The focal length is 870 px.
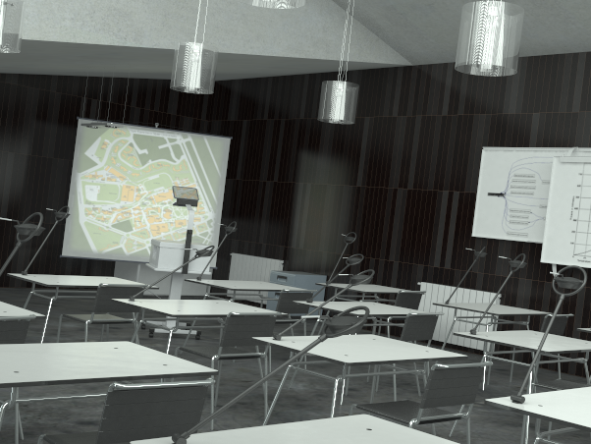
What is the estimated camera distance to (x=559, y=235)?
851 centimetres

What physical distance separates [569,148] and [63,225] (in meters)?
6.80

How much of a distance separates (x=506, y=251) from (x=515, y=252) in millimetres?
124

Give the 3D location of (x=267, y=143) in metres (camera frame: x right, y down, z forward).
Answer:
(-0.39, -1.10, 12.32)

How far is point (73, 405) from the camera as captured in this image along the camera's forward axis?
5.40 metres

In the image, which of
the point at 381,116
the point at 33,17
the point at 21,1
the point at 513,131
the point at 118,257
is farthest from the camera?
the point at 118,257

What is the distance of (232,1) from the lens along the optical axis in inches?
339

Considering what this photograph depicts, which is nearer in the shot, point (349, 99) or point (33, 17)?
point (33, 17)

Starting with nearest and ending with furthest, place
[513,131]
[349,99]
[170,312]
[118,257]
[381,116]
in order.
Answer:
[170,312]
[349,99]
[513,131]
[381,116]
[118,257]

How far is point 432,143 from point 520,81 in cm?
131

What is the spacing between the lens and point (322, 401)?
6.20m

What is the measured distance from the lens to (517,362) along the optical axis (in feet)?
17.4

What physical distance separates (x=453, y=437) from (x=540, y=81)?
489 centimetres

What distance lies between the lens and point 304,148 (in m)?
11.7

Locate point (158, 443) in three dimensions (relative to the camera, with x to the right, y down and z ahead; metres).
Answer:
(-0.36, 0.58, 2.30)

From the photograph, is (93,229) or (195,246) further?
(93,229)

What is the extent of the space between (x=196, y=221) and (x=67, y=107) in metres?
2.33

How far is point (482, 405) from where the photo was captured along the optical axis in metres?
6.60

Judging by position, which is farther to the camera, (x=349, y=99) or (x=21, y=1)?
(x=349, y=99)

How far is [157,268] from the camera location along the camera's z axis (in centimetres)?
835

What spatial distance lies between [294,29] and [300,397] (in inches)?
172

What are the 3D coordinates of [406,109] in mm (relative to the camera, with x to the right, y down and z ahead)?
(1344, -1356, 10444)

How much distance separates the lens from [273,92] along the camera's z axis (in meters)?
12.3
